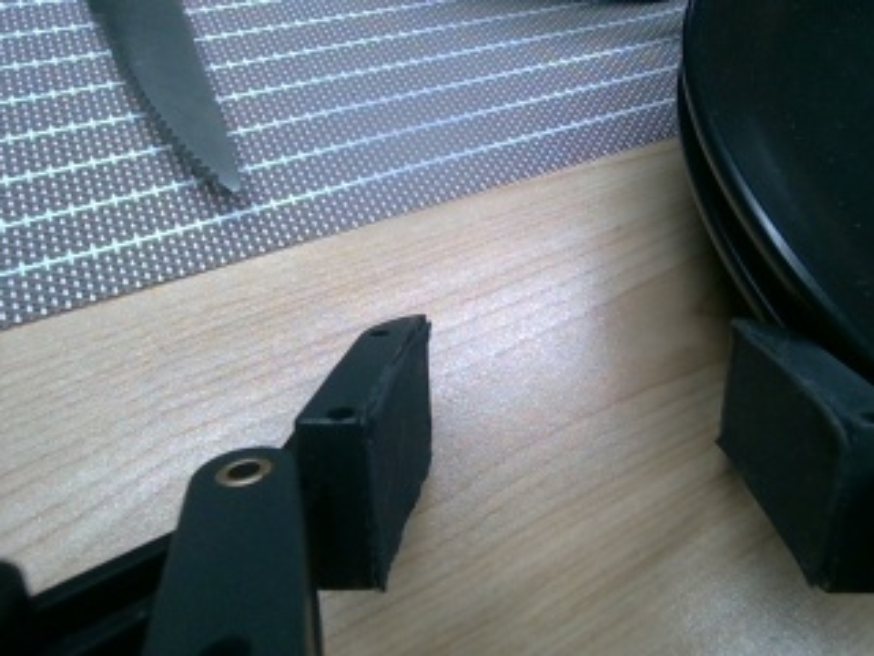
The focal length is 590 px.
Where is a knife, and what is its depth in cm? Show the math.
Location: (165, 80)
Edge pixels: (147, 103), (206, 73)
Apparent size = sqrt((206 - 147)^2 + (103 - 73)^2) = 66 px
Physical size: about 1.6 cm
Distance from the camera = focal length * physical size / apparent size = 590 * 1.6 / 66 = 14.3 cm
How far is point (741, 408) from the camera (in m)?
0.088
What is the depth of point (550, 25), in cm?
18.2
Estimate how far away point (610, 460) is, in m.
0.112
